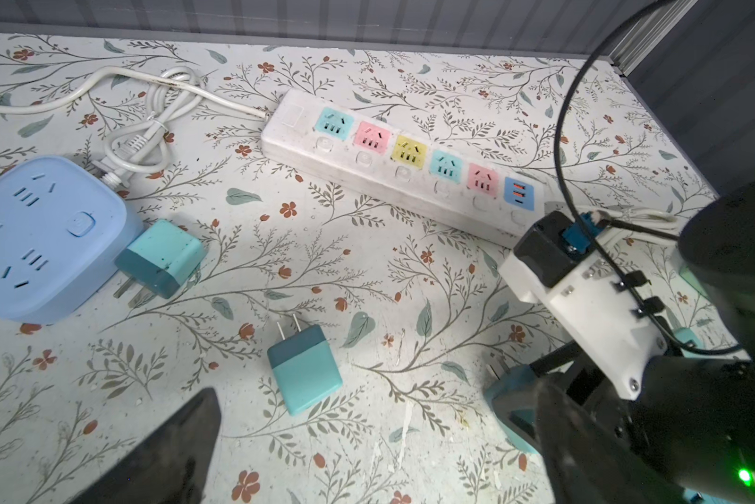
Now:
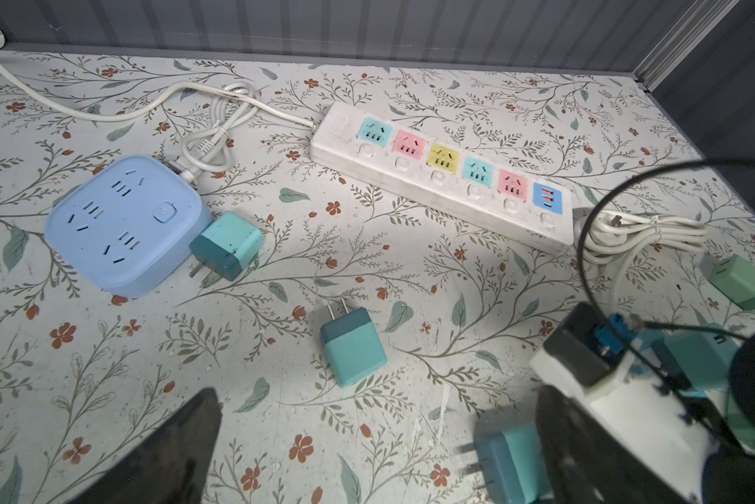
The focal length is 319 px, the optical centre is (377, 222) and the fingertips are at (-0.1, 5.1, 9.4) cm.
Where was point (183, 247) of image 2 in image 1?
[106, 264]
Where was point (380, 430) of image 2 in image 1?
[336, 459]
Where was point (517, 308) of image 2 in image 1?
[486, 313]
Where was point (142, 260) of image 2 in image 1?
[52, 283]
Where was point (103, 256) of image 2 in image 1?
[2, 279]
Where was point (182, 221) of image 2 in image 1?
[102, 234]
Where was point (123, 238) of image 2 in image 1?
[28, 257]
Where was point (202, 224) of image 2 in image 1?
[128, 236]
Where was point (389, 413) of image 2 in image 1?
[346, 439]
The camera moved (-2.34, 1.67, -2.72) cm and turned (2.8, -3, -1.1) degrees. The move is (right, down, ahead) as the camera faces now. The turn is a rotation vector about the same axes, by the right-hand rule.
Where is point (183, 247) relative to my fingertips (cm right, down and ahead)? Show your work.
Match in image 1: (106, 264)
Lens distortion: small
With the camera's turn undone = (106, 264) rotated by (-2.8, 3, 1.1) degrees = (131, 273)
Disparity in x = 131 - 183 = -52 px
Pixels from centre = 131 - 377 = -246 px
Depth = (focal length * move right - pixels from centre * move ahead) / disparity = (319 * (-2.34) - (-246) * (-2.72)) / (-52) = (-746.46 - 669.12) / (-52) = -1415.58 / (-52) = 27.2 cm
Right of the camera = (x - centre x) * depth / focal length = (183 - 377) * 27.2 / 319 = -16.5 cm
Down from the camera = (y - centre y) * depth / focal length = (247 - 222) * 27.2 / 319 = 2.1 cm
From the fingertips = (right, down, depth) - fingertips = (-16.5, 2.1, 27.2) - (-0.1, 5.1, 9.4) = (-16.4, -3.0, 17.8) cm
Would the fingertips close on that exact spot? no
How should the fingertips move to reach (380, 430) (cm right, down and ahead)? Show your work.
Match in image 1: (336, 459)
Lens distortion: small
With the camera's turn undone = (336, 459) rotated by (-2.8, 3, 1.1) degrees = (347, 482)
Disparity in y = 482 - 430 = 52 px
Pixels from centre = 482 - 222 = 260 px
Depth = (focal length * move down - pixels from centre * move ahead) / disparity = (319 * 1.67 - 260 * (-2.72)) / 52 = (532.73 - (-707.2)) / 52 = 1239.93 / 52 = 23.8 cm
Right of the camera: about 0.3 cm
Down from the camera: about 14.5 cm
From the fingertips = (right, down, depth) - fingertips = (0.3, 14.5, 23.8) - (-0.1, 5.1, 9.4) = (0.4, 9.4, 14.4) cm
Would the fingertips close on that exact spot? no
